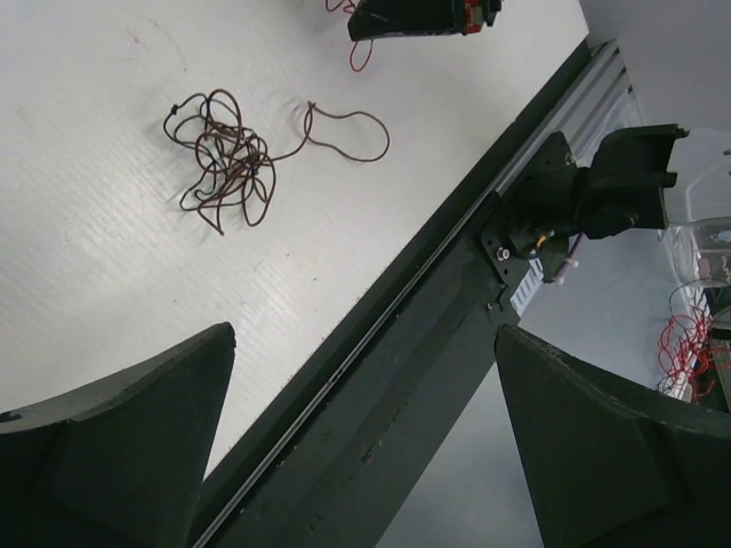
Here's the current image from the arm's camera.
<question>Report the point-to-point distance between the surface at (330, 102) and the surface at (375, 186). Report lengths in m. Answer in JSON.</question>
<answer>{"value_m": 0.075}</answer>
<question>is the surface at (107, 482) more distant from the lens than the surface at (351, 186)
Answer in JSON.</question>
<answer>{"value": false}</answer>
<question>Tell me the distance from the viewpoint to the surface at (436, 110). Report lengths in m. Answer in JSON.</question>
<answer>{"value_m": 0.414}</answer>
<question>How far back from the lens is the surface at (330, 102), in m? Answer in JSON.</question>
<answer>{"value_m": 0.345}</answer>
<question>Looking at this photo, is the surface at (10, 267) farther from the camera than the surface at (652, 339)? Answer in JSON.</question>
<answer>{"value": false}</answer>
